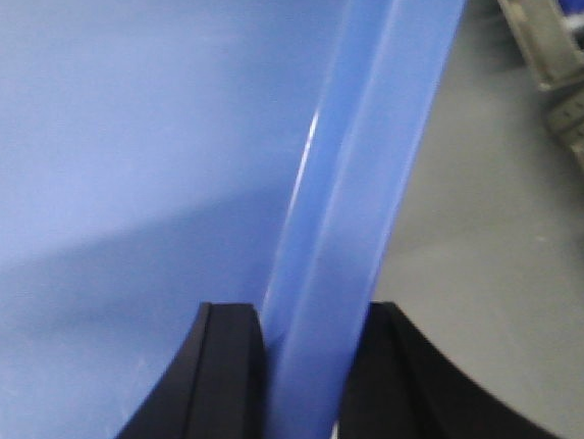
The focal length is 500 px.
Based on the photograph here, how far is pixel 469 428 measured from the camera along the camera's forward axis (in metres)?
0.067

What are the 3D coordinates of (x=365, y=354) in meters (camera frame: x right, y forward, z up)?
(0.013, 0.092, -0.024)

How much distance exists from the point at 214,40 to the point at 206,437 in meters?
0.144

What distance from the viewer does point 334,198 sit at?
110mm

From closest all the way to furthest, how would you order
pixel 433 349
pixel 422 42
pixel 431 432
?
pixel 431 432, pixel 433 349, pixel 422 42

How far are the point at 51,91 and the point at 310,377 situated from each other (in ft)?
0.461

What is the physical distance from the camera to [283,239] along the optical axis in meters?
0.176

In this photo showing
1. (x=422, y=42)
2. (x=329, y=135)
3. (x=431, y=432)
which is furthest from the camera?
(x=329, y=135)

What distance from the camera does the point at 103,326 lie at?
6.73 inches

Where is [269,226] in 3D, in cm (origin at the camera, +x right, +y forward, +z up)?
(-0.8, 17.5, -0.2)

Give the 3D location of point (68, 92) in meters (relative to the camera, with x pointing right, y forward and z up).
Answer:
(-0.078, 0.177, 0.045)

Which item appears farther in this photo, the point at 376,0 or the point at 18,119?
the point at 18,119

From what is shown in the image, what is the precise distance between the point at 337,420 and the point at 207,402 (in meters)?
0.029

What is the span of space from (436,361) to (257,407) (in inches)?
1.28

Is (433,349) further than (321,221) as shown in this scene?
No

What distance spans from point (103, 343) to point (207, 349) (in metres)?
0.093

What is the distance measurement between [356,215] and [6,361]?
0.131 meters

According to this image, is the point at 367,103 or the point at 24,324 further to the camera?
the point at 24,324

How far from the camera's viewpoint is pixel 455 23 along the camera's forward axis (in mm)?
110

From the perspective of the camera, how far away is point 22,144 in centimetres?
17.7

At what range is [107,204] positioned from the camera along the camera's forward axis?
0.570ft

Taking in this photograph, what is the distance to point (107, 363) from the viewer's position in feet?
0.563

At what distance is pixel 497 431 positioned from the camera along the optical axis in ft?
0.217
